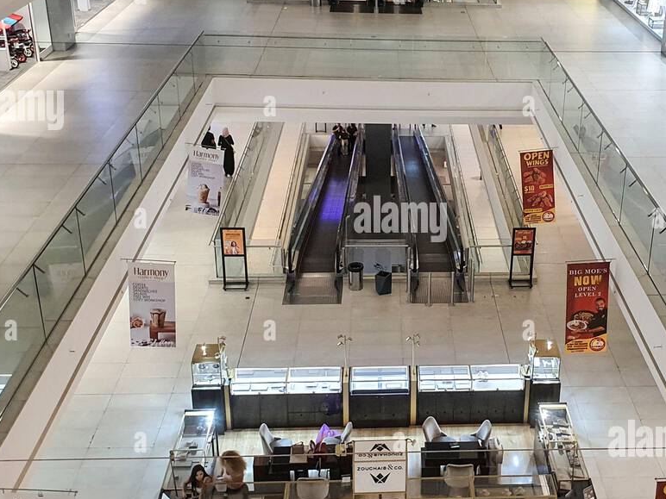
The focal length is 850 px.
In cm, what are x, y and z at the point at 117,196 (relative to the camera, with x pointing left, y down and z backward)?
(243, -61, -993)

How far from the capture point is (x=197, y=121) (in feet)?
45.9

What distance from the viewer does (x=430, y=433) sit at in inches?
460

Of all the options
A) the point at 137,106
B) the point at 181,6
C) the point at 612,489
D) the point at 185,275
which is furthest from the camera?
the point at 181,6

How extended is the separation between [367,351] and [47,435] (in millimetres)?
7100

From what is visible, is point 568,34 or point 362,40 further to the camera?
point 568,34

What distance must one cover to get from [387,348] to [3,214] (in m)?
6.42

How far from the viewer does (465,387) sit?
12611 mm

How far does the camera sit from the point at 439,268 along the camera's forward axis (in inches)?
682

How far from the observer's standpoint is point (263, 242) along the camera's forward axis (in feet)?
57.0

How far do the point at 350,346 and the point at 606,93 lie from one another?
20.4 feet

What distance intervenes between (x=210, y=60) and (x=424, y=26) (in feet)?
18.2

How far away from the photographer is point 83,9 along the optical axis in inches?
754

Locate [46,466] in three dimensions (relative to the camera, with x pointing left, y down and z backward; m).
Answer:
(2.63, 2.01, -8.08)

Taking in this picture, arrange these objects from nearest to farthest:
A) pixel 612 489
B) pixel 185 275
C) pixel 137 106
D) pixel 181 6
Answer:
pixel 612 489 < pixel 137 106 < pixel 185 275 < pixel 181 6

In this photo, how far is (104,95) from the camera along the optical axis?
45.4 ft

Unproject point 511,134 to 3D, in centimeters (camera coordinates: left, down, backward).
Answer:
(-463, -301, -2194)

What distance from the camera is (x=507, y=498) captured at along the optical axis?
383 inches

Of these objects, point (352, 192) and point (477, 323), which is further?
point (352, 192)

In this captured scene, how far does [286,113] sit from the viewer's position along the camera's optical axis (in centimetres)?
1536

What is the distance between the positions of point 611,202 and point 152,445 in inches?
274

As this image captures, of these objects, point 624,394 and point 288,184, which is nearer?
point 624,394

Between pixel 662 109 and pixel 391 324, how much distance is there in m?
5.84
